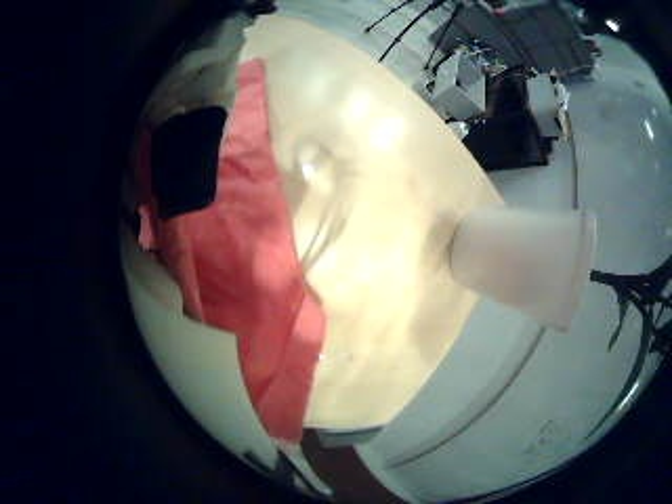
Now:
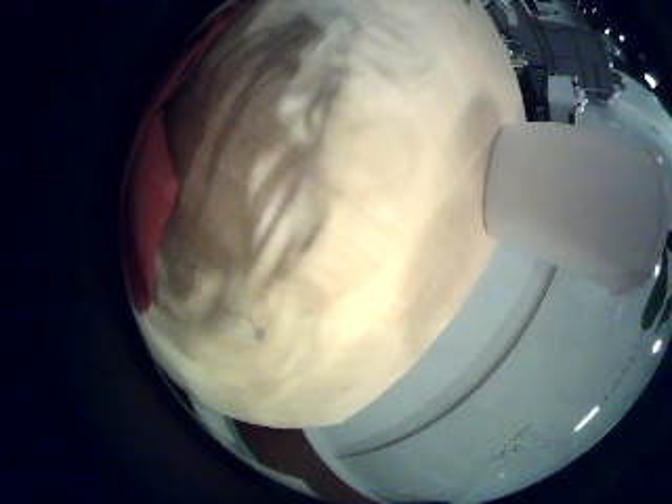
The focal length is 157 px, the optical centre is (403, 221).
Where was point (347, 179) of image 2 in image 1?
[375, 302]
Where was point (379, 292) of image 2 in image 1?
[397, 333]
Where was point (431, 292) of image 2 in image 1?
[429, 328]
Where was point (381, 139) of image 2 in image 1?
[383, 285]
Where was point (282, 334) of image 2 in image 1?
[358, 356]
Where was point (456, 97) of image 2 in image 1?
[416, 241]
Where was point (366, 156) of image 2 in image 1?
[380, 293]
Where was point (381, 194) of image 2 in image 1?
[389, 301]
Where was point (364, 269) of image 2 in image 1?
[388, 326]
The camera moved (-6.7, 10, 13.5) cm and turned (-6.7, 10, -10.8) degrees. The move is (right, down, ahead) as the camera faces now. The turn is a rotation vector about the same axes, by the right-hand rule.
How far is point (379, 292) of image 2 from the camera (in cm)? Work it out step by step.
Same point in image 1: (397, 333)
Lens distortion: too large to triangulate
Estimated depth ~ 11.4 cm
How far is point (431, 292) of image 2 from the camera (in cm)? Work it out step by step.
Same point in image 1: (429, 328)
Lens distortion: too large to triangulate
Estimated depth ~ 16.3 cm
